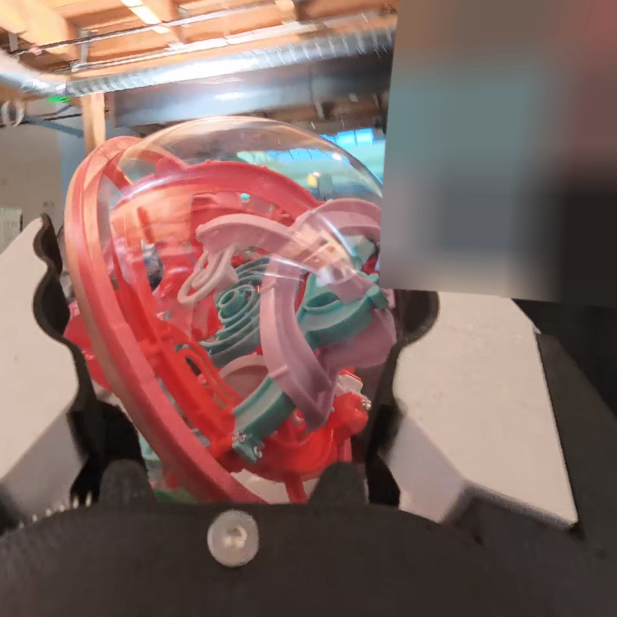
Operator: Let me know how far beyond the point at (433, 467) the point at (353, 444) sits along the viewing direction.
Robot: Roughly 77mm.
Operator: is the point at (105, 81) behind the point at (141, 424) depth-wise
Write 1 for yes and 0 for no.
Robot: 1
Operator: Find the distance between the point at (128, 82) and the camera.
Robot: Roughly 3839mm.
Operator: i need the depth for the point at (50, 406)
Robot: Roughly 65mm.
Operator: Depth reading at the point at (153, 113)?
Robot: Roughly 4392mm.
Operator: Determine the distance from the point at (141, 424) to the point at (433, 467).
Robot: Roughly 70mm.
